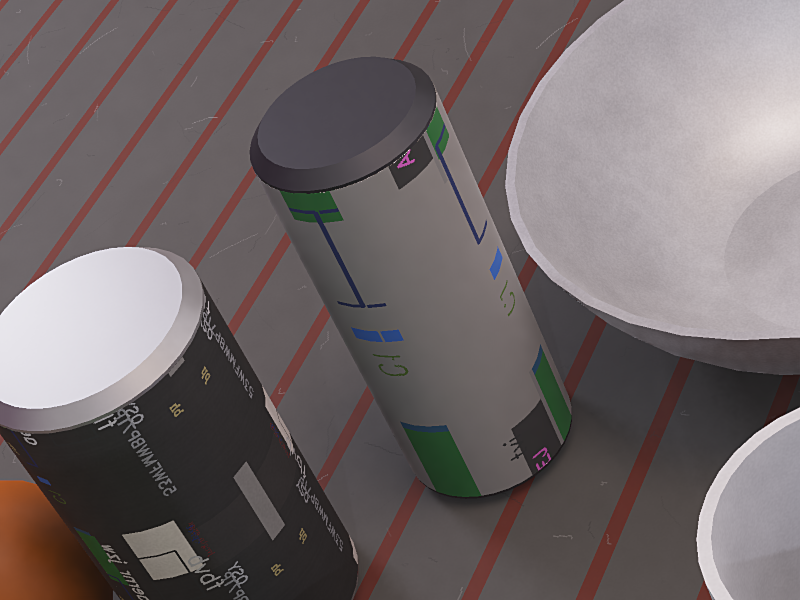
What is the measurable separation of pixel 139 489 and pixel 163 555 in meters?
0.026

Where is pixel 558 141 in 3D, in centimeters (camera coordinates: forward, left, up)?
(61.6, -5.0, 5.0)

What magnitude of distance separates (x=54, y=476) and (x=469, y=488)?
0.434ft

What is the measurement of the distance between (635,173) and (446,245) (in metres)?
0.130

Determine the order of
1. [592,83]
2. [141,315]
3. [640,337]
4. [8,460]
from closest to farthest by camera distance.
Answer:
[141,315]
[640,337]
[592,83]
[8,460]

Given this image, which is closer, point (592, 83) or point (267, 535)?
point (267, 535)

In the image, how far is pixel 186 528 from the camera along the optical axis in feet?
1.682

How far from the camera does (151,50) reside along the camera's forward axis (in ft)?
2.744

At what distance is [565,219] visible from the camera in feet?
1.970

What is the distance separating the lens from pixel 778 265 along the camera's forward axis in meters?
0.603

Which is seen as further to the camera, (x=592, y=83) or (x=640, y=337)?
(x=592, y=83)

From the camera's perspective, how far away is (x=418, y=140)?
0.500 metres

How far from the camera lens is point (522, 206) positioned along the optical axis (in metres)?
0.581

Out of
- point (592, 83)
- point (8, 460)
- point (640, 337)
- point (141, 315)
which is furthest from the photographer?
point (8, 460)

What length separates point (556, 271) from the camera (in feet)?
1.811

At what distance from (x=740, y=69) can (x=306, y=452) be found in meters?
0.191

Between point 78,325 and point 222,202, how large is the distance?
236 millimetres

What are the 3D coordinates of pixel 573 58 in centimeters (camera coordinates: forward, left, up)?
(62.5, -5.6, 7.8)

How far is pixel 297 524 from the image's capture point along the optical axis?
1.767ft

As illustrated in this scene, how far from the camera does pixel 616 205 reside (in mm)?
619

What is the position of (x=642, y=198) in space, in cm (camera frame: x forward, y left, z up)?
(62.5, -7.8, 3.3)

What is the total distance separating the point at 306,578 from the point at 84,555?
0.069 m

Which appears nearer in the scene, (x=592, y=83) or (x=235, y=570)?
(x=235, y=570)
